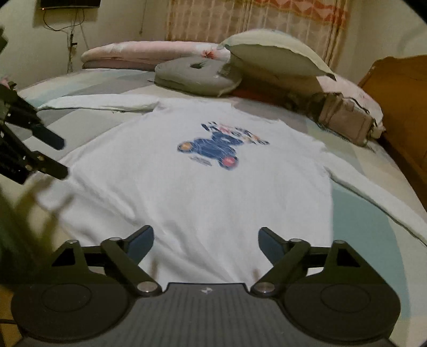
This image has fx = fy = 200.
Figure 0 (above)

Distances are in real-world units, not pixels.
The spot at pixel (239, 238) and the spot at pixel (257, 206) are 0.057 meters apart.
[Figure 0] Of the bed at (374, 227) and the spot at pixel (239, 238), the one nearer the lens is the spot at pixel (239, 238).
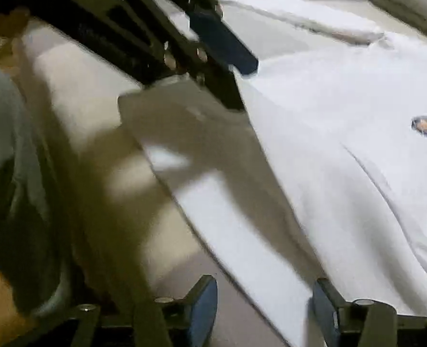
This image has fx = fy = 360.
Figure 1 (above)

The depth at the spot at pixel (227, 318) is 0.153 meters.
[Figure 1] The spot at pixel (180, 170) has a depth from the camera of 0.218 meters.
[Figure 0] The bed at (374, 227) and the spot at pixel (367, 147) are 0.531 meters apart.
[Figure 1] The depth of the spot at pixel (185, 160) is 0.224 meters.
